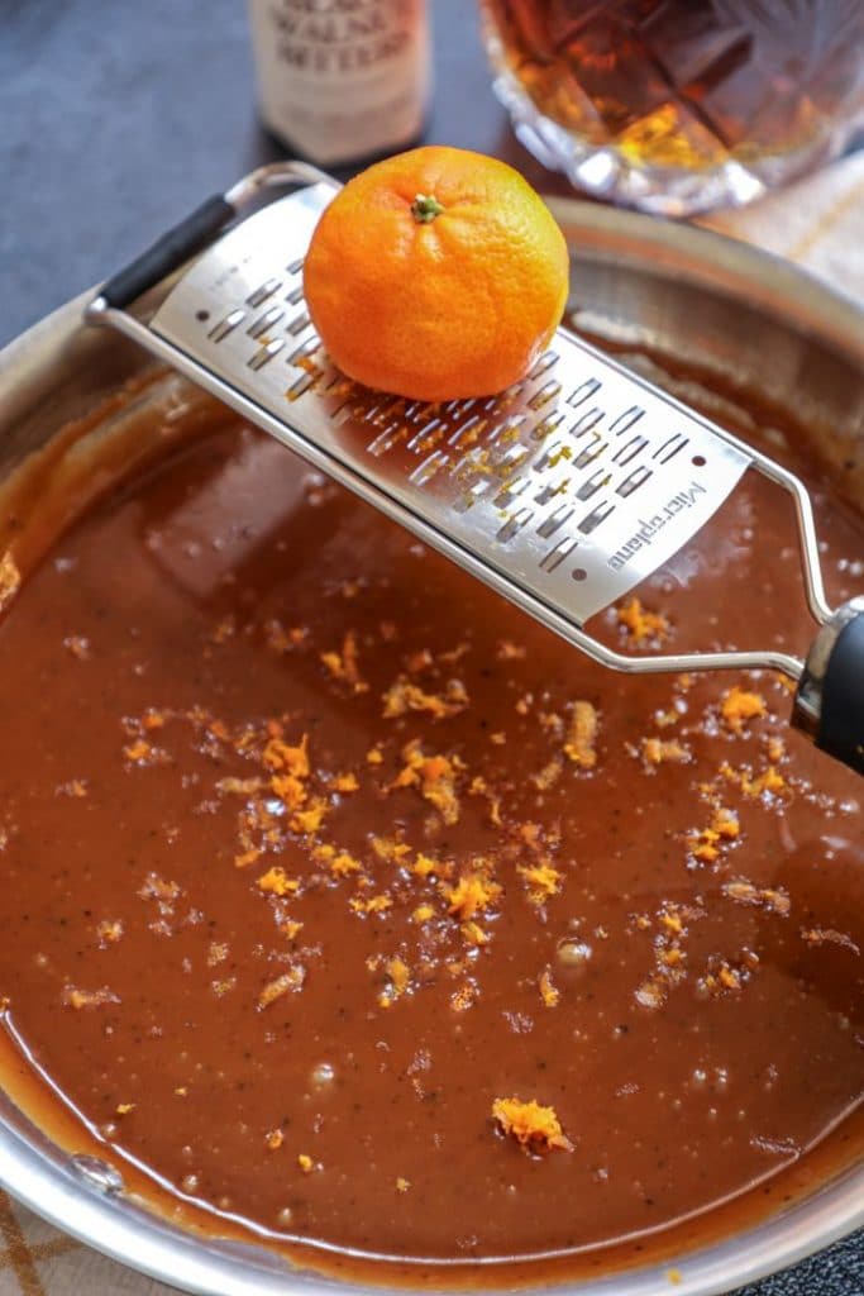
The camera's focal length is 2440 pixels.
The orange at (435, 275) less wide than 4 centimetres? Answer yes or no.
No.
Would the metal grater blade at (461, 465) go between two walls 4 centimetres apart? Answer yes or no.
No.
What is the Euclidean distance between the metal grater blade at (461, 465) and the orange at (435, 275)? (Unit: cm)
About 4.4 centimetres apart.
